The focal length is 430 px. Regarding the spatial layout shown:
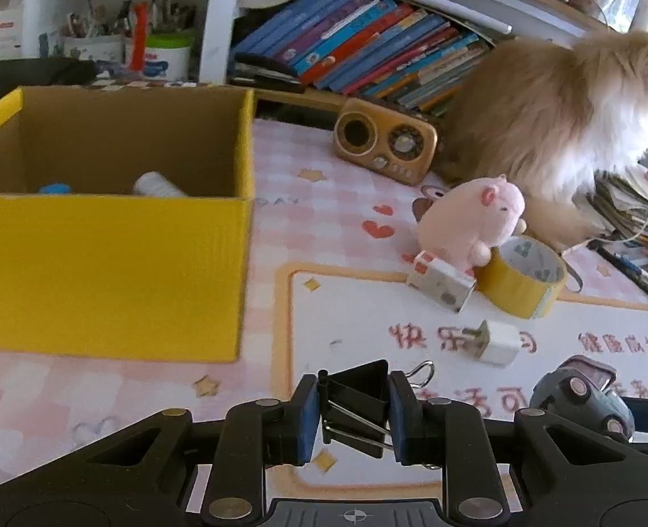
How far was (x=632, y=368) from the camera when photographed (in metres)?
0.326

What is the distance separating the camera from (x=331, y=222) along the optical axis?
42.4cm

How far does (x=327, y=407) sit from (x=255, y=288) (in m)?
0.200

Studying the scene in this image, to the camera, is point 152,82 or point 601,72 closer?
point 601,72

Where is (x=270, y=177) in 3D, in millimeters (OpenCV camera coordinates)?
(-61, -98, 478)

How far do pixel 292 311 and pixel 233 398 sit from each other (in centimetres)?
8.8

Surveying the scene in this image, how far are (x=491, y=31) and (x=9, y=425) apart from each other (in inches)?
31.68

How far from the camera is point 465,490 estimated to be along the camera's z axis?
61 mm

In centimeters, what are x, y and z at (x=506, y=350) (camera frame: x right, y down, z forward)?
(13.5, 6.4, 29.2)

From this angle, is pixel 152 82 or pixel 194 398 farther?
pixel 152 82

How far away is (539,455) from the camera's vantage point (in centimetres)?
6.9

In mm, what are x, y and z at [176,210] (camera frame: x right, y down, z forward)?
(-68, -25, 188)

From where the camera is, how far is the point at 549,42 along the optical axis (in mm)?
487

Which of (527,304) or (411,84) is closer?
(527,304)

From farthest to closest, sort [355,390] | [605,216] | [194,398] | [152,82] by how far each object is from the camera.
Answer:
[605,216] > [152,82] > [194,398] > [355,390]

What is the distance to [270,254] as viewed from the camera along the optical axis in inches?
14.23

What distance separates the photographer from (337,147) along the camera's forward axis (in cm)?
54.8

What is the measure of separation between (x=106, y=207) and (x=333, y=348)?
0.175 m

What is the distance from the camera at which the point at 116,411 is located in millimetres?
214

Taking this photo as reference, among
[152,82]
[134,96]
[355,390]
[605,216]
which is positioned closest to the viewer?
[355,390]

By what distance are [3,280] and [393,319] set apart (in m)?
0.272

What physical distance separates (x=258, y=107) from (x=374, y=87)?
20.2 cm

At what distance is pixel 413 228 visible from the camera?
446 mm
